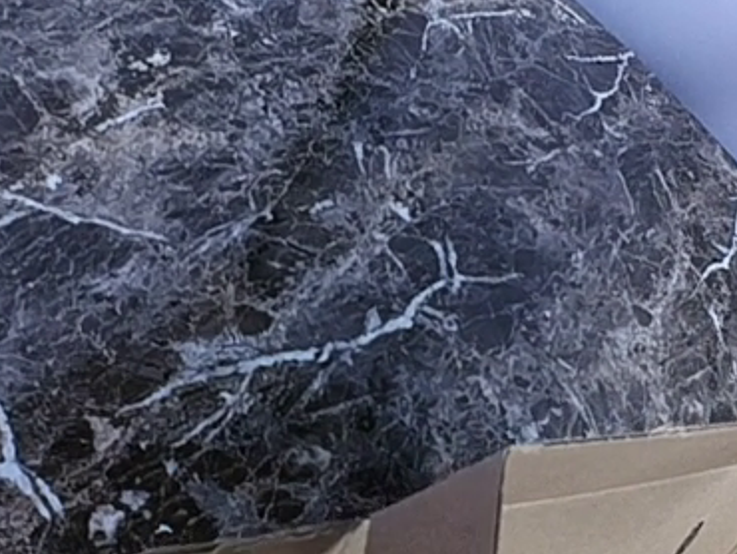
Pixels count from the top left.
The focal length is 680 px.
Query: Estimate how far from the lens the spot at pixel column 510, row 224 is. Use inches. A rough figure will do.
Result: 16 in.
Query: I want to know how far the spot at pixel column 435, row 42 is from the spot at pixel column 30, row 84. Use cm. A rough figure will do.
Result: 29 cm.
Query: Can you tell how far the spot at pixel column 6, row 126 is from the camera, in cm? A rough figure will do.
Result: 30 cm.
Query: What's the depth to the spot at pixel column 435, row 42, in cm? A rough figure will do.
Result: 48 cm.
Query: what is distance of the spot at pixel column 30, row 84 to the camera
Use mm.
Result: 324 mm.
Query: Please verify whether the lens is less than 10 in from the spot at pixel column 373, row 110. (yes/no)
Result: No.
